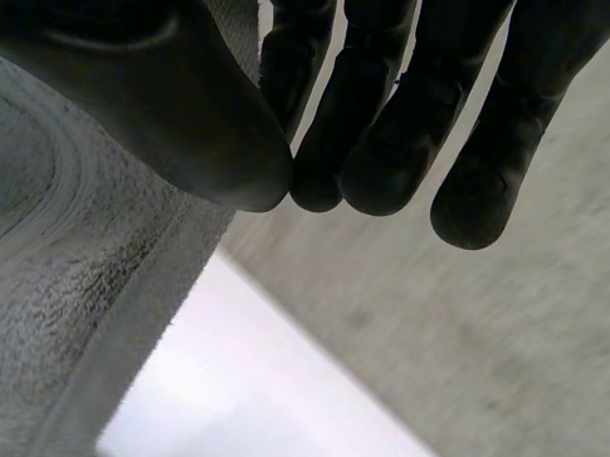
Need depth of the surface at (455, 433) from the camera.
The surface at (455, 433) appears at a camera distance of 64.1 centimeters.
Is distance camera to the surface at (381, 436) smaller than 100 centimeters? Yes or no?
Yes.
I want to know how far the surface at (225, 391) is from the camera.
In camera coordinates, the surface at (225, 391) has a depth of 50.6 centimeters.
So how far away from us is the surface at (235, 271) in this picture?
The surface at (235, 271) lies at roughly 74.1 centimeters from the camera.
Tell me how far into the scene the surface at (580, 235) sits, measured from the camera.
The surface at (580, 235) is at a depth of 57.2 centimeters.
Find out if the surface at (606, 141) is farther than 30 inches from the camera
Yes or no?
No.
